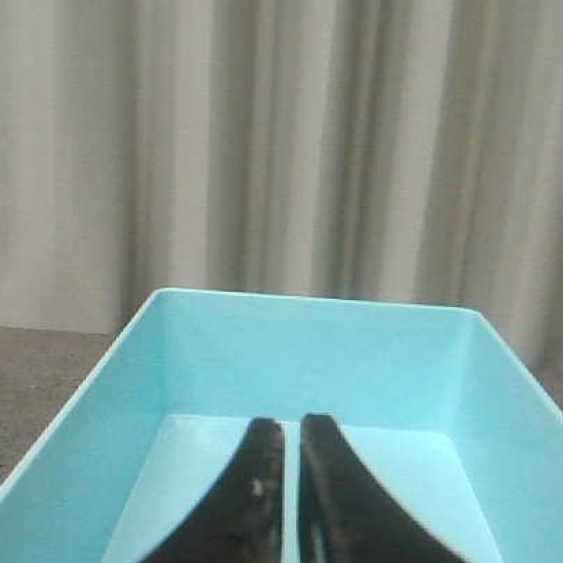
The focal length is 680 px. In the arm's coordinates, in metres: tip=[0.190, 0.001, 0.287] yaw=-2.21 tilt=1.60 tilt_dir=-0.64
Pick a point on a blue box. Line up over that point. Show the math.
Blue box: at (194, 360)
Going straight down, the gripper lands: below the picture
Gap right in the picture ~ -0.046 m
Gap up in the picture ~ 0.369 m
Picture right, in the arm's axes = (cos(yaw), sin(yaw)) = (cos(-2.21), sin(-2.21)) = (-0.597, -0.803)
Picture up, in the arm's axes = (-sin(yaw), cos(yaw)) = (0.803, -0.597)
Move = gap right * picture right + gap up * picture up = -0.046 * (-0.597, -0.803) + 0.369 * (0.803, -0.597) = (0.324, -0.183) m
Goal = tip + move = (0.190, 0.001) + (0.324, -0.183) = (0.514, -0.182) m
Distance to move = sqrt(0.324**2 + (-0.183)**2) = 0.372 m
Lined up to begin with (within 0.02 m)? 0.372 >= 0.02, so no
